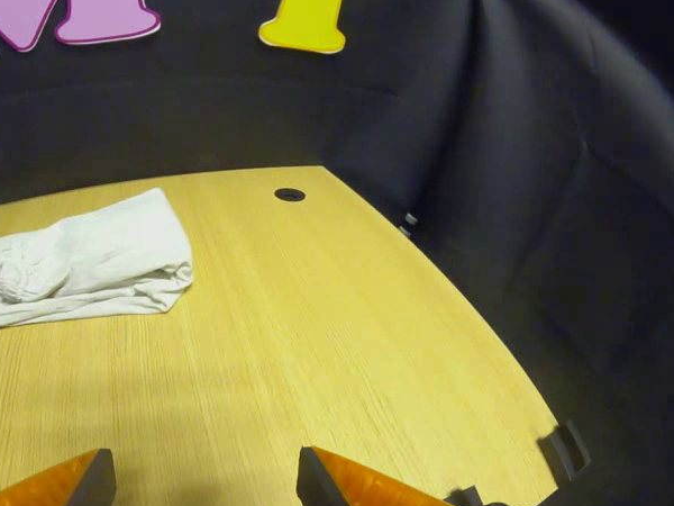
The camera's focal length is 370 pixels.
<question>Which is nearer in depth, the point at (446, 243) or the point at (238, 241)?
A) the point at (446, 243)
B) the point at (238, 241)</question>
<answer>B</answer>
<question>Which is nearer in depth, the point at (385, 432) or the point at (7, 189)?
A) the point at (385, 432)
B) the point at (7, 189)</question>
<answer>A</answer>
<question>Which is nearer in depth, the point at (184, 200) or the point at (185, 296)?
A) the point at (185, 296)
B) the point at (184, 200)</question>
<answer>A</answer>
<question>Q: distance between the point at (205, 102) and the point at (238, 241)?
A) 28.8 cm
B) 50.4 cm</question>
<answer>A</answer>
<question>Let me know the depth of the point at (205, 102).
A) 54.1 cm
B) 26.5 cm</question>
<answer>A</answer>
